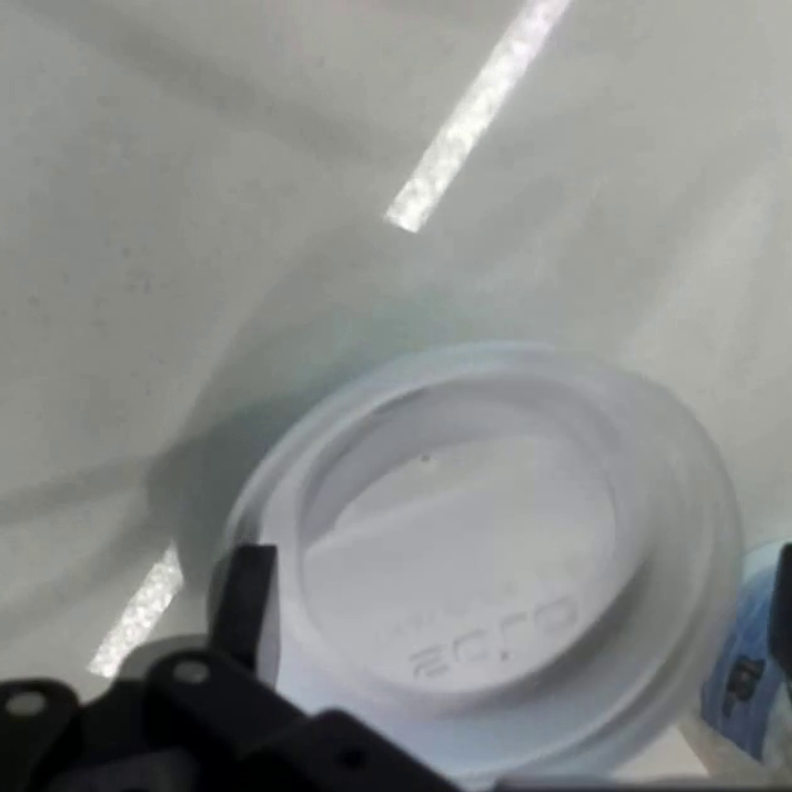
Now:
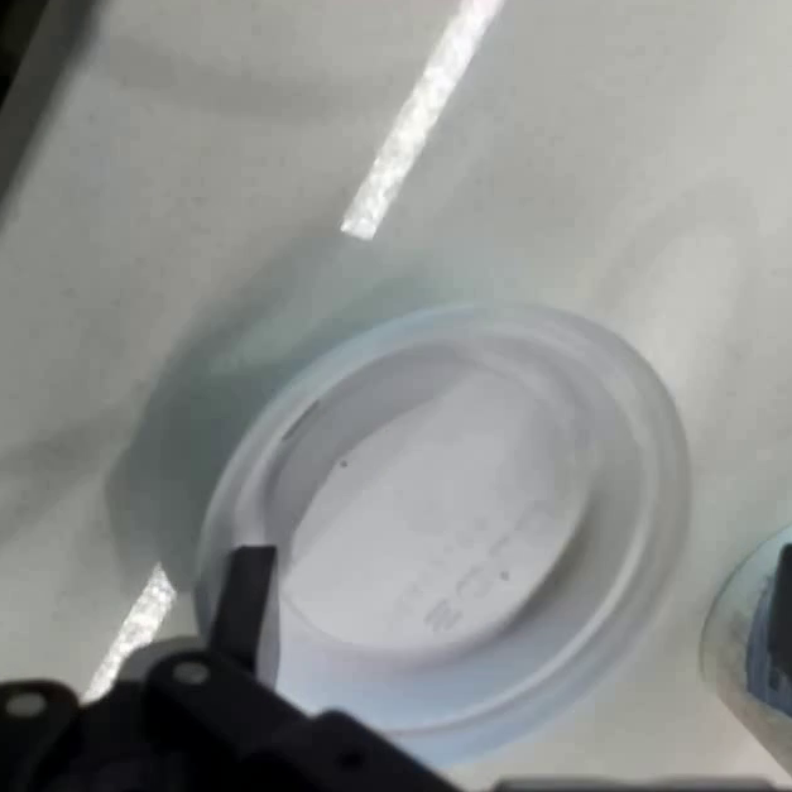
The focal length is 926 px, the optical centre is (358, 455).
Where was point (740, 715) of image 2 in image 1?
[693, 744]
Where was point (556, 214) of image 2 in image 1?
[512, 167]
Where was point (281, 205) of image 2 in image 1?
[200, 120]
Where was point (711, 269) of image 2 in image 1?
[686, 250]
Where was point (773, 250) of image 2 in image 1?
[757, 237]
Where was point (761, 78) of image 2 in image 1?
[749, 43]
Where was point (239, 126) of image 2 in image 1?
[155, 27]
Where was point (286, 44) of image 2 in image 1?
out of view
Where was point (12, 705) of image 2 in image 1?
on the gripper
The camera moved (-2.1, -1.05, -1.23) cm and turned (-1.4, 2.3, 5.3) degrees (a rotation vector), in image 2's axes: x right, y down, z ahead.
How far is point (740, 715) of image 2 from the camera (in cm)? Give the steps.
Same point in image 1: (693, 744)
Lens distortion: small
With the camera's turn undone = (693, 744) rotated by (1.4, -2.3, -5.3) degrees = (673, 686)
Shift in x = 673 - 740 = -67 px
Pixels from centre = 673 - 358 = 315 px
Depth = (focal length * move right - pixels from centre * move ahead) / shift = (926 * (-2.1) - 315 * (-1.23)) / (-67) = (-1944.6 - (-387.45)) / (-67) = -1557.15 / (-67) = 23.2 cm
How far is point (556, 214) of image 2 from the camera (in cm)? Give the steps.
Same point in image 1: (512, 167)
Lens distortion: small
With the camera's turn undone = (512, 167) rotated by (1.4, -2.3, -5.3) degrees = (447, 132)
Shift in x = 447 - 556 = -109 px
Pixels from centre = 447 - 358 = 89 px
Depth = (focal length * move right - pixels from centre * move ahead) / shift = (926 * (-2.1) - 89 * (-1.23)) / (-109) = (-1944.6 - (-109.47)) / (-109) = -1835.13 / (-109) = 16.8 cm
